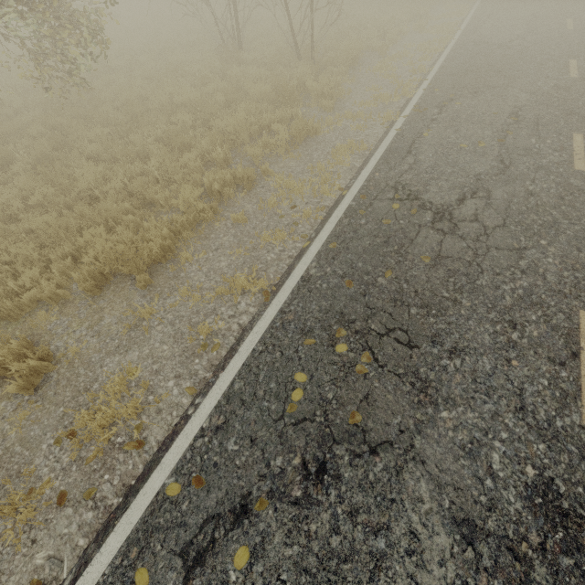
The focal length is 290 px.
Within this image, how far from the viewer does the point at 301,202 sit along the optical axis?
19.3 ft

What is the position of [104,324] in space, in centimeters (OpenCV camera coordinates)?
(-283, 47, 440)

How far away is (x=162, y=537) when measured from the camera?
105 inches

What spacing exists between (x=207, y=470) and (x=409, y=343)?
8.68 feet

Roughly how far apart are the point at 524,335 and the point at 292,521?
3302mm

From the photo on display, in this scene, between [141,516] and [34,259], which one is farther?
[34,259]

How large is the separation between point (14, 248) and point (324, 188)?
5647 millimetres

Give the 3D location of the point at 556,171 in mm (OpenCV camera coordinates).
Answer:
(4902, -2251, 5438)

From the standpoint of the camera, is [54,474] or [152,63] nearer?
[54,474]

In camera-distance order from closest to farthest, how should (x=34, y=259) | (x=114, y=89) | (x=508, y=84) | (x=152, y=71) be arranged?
(x=34, y=259) < (x=508, y=84) < (x=114, y=89) < (x=152, y=71)

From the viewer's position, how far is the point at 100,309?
4.58 meters

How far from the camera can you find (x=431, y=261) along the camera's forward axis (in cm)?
436

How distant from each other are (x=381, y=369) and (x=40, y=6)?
35.1 feet

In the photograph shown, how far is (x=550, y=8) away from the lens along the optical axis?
40.7 ft

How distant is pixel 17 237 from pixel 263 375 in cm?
592

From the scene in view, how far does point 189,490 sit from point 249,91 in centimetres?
1045

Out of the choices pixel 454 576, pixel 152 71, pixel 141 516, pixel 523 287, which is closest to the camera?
pixel 454 576

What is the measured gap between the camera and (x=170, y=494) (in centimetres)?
286

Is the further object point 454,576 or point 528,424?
point 528,424

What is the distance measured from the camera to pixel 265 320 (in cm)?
405

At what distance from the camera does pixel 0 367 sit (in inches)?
151

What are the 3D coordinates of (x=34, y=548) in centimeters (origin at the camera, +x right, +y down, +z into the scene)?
(-249, 247, 282)

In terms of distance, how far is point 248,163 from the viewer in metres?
6.98
